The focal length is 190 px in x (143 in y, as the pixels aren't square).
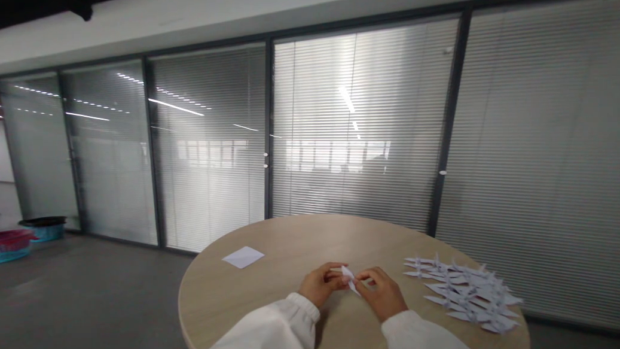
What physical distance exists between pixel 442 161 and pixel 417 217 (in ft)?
1.60

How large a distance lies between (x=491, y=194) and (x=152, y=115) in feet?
8.57

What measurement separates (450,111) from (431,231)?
93.8 cm

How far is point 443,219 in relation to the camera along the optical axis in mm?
1120

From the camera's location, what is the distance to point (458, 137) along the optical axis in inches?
42.13

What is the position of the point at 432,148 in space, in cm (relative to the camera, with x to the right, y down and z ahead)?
(71.0, -19.8, 110.3)

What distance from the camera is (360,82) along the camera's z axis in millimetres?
1260

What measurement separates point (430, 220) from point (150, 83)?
2.59 meters

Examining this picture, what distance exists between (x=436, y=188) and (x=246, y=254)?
43.38 inches

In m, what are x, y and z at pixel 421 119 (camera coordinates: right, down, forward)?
(0.663, -0.433, 1.136)

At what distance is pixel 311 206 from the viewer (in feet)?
4.53

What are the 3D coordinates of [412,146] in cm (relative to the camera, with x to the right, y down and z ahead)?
(65.1, -23.2, 121.2)

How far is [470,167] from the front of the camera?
1.07 m

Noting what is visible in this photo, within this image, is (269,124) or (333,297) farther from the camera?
(269,124)

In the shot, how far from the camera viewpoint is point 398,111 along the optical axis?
4.060ft

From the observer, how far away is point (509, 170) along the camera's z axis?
1.06 metres

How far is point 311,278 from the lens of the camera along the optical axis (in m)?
0.36

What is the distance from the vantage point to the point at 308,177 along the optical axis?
1326 mm

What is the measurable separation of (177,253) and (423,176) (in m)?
2.50

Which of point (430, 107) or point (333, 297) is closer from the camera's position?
point (333, 297)
